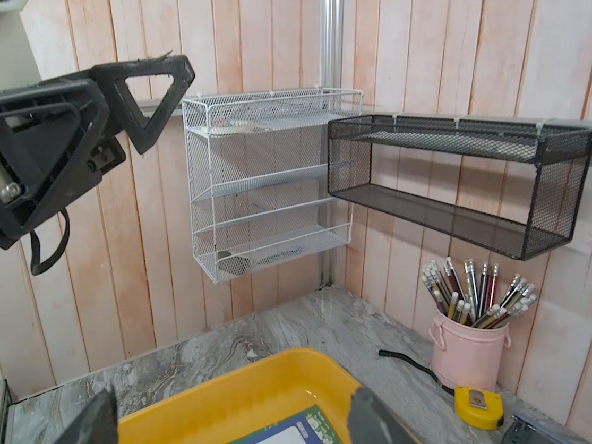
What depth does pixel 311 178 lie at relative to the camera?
30.48 inches

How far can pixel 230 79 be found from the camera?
66.4cm

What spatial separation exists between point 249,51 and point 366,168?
331mm

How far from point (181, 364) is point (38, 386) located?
0.881ft

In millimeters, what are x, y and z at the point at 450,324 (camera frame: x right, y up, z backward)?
(228, -144, -601)

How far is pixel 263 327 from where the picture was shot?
29.58 inches

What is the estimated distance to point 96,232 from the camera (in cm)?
59.2

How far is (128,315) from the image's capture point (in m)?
0.662

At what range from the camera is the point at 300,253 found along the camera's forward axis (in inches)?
29.85

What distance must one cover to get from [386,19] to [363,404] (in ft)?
2.354

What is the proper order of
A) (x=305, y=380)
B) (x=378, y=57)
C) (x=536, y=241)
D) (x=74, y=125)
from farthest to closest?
(x=378, y=57) → (x=305, y=380) → (x=536, y=241) → (x=74, y=125)

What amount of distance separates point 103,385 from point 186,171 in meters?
0.383

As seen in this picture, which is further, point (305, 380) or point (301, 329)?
point (301, 329)

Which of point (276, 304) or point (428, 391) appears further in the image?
point (276, 304)

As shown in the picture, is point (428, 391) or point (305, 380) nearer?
point (305, 380)

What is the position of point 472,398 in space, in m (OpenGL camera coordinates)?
(0.249, -0.238, -0.583)

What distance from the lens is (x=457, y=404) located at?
22.89 inches

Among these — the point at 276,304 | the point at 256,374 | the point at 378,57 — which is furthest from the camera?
the point at 276,304

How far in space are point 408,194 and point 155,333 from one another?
1.825 feet

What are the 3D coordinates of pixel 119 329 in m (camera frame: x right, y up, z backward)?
(-0.349, -0.196, -0.658)

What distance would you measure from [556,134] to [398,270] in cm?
42.0

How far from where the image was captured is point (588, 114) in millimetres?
517

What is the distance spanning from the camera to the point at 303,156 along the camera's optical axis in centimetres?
76.1
